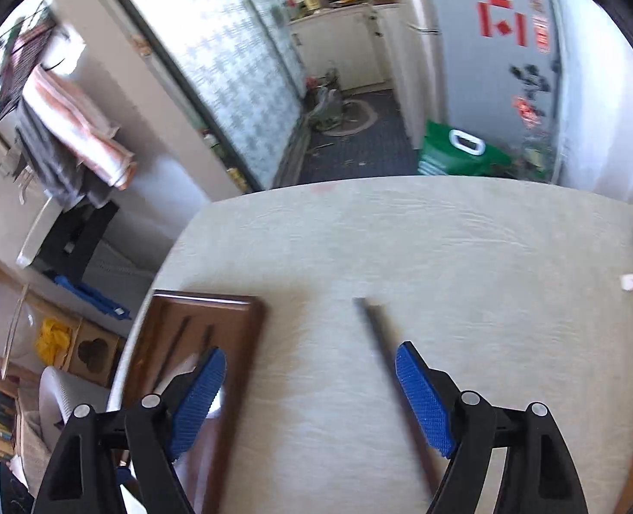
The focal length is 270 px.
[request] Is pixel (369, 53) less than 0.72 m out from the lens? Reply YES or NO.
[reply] NO
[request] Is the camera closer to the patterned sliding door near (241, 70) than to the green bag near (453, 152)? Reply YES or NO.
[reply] NO
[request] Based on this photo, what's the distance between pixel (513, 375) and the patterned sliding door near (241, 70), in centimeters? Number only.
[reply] 130.3
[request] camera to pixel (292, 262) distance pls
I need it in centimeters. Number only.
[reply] 29.7
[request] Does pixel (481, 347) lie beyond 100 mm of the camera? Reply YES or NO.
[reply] YES
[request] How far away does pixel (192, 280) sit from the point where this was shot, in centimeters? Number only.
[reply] 34.1
